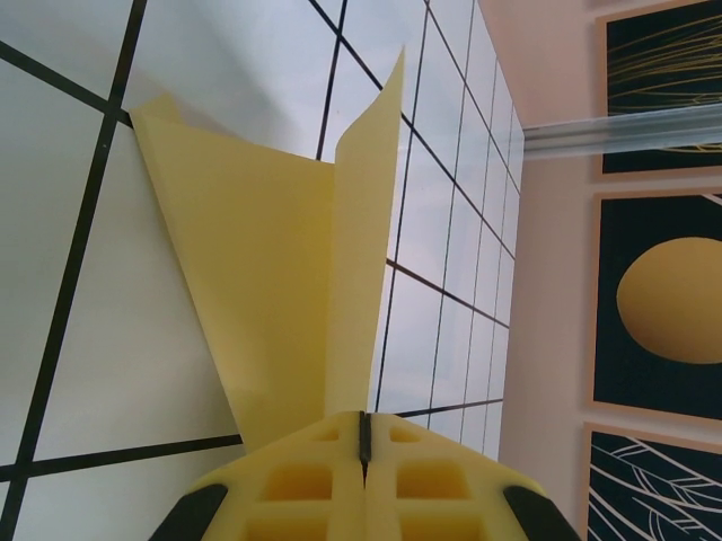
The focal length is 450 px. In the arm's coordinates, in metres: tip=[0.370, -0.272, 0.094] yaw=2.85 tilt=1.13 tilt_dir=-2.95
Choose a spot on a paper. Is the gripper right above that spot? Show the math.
Paper: at (279, 233)
Going straight down, the gripper lands at: (117, 382)
Gap right in the image ≈ 0.062 m
Gap up in the image ≈ 0.048 m
Image right, in the arm's axes = (cos(yaw), sin(yaw)) = (cos(2.85), sin(2.85)) = (-0.958, 0.287)
Image up, in the arm's axes = (-sin(yaw), cos(yaw)) = (-0.287, -0.958)
Move = gap right · image right + gap up · image up = 0.062 · (-0.958, 0.287) + 0.048 · (-0.287, -0.958) = (-0.073, -0.028) m
Target = tip + move = (0.370, -0.272) + (-0.073, -0.028) = (0.297, -0.300) m
Distance to move = √((-0.073)² + (-0.028)²) = 0.078 m
Lined up (within 0.02 m)? 0.078 ≥ 0.02, so no
